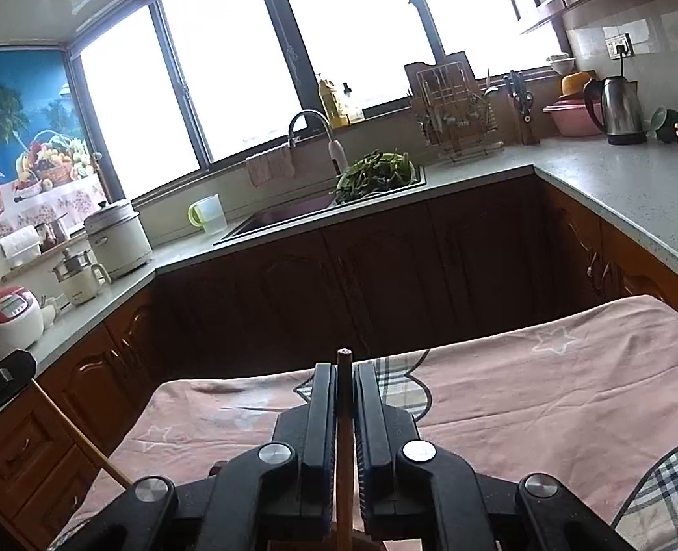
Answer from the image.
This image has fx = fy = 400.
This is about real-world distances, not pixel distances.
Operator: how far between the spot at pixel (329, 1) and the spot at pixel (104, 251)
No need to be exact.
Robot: 1.6 meters
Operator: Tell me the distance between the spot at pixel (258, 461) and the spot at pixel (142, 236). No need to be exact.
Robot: 1.8 meters
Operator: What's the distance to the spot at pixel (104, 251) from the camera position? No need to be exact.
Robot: 1.5 meters
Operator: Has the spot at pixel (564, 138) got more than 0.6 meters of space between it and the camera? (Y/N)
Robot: Y
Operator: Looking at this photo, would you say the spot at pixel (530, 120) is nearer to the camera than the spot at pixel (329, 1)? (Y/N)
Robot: Y
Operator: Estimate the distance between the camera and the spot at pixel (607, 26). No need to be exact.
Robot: 1.1 meters
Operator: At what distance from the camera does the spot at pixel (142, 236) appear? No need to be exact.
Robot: 1.6 meters
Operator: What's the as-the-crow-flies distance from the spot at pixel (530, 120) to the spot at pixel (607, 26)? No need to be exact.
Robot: 0.5 meters
